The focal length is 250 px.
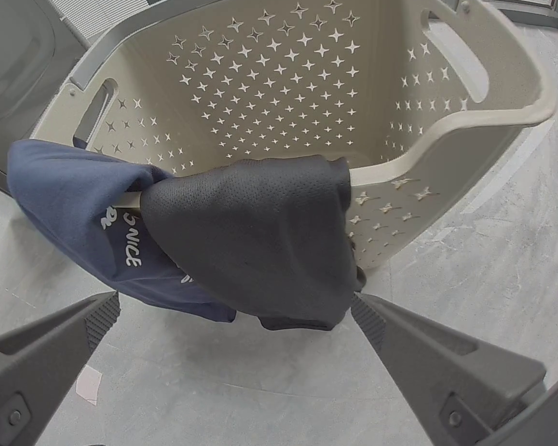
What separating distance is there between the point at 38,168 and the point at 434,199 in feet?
0.893

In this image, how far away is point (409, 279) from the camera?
0.394 meters

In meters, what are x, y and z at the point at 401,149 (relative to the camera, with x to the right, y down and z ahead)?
(0.167, -0.091, 0.317)

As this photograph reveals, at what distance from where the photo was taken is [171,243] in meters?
0.147

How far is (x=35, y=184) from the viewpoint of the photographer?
4.57 inches

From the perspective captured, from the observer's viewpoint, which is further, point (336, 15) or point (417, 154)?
point (336, 15)

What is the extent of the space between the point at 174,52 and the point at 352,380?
53.7 centimetres

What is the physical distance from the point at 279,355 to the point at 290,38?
45.6 cm

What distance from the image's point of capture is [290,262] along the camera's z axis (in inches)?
6.18

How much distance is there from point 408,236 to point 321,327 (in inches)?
7.96

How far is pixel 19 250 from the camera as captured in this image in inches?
22.13

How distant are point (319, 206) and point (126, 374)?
513mm

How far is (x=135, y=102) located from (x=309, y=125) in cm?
28.5

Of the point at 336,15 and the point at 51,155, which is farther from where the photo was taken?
the point at 336,15

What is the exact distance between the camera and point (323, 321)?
1.083 feet

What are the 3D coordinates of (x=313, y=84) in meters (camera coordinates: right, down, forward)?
(0.057, -0.199, 0.332)

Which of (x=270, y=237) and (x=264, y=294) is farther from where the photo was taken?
(x=264, y=294)

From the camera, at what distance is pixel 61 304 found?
0.473m

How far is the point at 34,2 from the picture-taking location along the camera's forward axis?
0.214 m

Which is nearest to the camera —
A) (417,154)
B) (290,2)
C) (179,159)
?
(417,154)

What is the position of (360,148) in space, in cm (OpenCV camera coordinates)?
(15.4, -13.2, 44.7)

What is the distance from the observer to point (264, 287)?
18.9 centimetres

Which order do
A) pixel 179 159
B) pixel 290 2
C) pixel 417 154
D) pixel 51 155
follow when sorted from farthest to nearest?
pixel 179 159 > pixel 290 2 > pixel 51 155 > pixel 417 154
